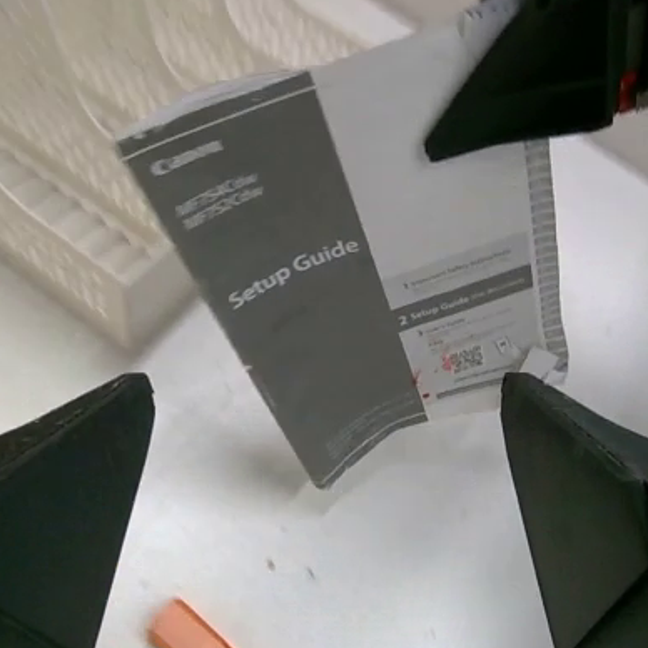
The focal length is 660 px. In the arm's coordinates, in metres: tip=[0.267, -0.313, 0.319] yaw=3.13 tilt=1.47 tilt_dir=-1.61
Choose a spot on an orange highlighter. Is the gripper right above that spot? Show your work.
Orange highlighter: pixel (181, 635)
Where the gripper would land: (222, 607)
Error right in the image ≈ -0.023 m
Error up in the image ≈ -0.018 m
Image right, in the arm's axes = (cos(yaw), sin(yaw)) = (cos(3.13), sin(3.13)) = (-1.000, 0.012)
Image up, in the arm's axes = (-sin(yaw), cos(yaw)) = (-0.012, -1.000)
Move = error right × image right + error up × image up = -0.023 × (-1.000, 0.012) + (-0.018) × (-0.012, -1.000) = (0.023, 0.018) m
New position = tip + move = (0.267, -0.313) + (0.023, 0.018) = (0.290, -0.295) m
Length of the move = √(0.023² + 0.018²) = 0.029 m
Lined up (within 0.02 m)? 0.029 ≥ 0.02, so no
